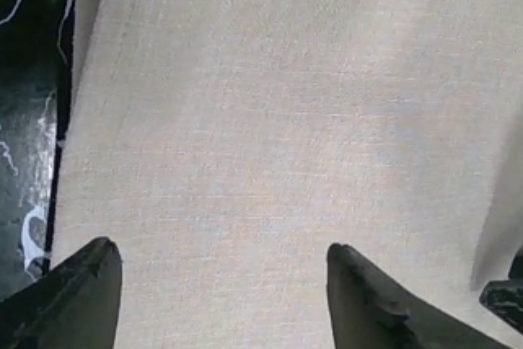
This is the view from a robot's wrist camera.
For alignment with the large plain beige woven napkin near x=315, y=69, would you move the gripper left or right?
right
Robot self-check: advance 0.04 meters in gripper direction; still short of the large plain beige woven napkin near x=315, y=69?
Yes
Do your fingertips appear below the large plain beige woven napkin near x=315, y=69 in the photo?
Yes
